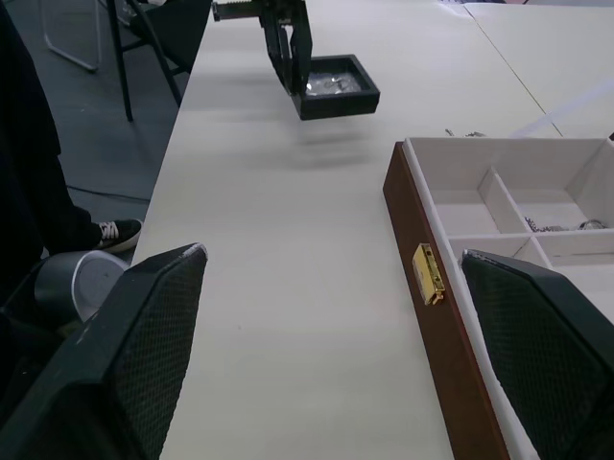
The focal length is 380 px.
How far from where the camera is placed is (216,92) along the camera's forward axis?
1.333ft

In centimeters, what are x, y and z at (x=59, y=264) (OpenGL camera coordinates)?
(-24.6, -3.7, -37.0)

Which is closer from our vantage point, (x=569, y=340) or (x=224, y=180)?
(x=569, y=340)

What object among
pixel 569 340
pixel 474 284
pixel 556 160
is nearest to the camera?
pixel 569 340

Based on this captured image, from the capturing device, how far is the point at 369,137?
0.368 metres

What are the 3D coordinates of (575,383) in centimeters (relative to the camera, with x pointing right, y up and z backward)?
(4.5, -2.6, -6.2)

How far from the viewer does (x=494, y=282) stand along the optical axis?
0.086m

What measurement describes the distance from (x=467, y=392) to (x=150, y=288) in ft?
0.556

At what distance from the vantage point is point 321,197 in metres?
0.312

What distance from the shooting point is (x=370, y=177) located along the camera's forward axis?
332 millimetres

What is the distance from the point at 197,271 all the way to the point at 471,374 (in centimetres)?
14.7

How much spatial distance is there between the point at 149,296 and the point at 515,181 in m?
0.322

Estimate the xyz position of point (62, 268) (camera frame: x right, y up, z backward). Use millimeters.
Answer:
(-239, -40, -366)

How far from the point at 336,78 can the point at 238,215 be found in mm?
162

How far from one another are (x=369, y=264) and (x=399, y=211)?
1.79 inches

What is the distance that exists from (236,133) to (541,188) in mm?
277

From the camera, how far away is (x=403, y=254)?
0.893 feet

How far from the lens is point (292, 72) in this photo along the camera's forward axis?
12.57 inches

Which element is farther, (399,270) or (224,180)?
(224,180)

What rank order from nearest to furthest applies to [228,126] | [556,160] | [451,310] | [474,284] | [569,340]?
[569,340]
[474,284]
[451,310]
[556,160]
[228,126]

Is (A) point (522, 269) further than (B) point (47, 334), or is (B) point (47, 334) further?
(B) point (47, 334)

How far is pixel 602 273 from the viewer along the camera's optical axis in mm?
269

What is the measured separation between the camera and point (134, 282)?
71mm
